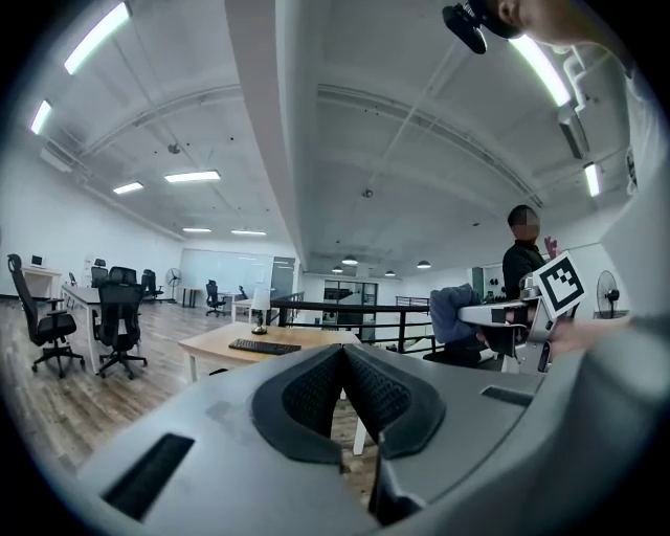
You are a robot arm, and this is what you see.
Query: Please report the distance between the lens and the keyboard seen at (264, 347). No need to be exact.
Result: 0.87m
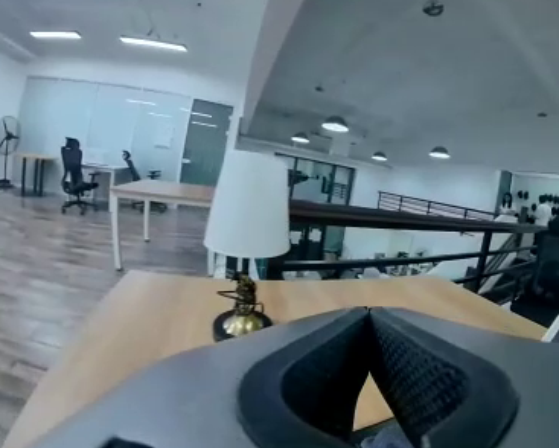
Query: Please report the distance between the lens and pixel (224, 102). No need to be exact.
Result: 4.54m
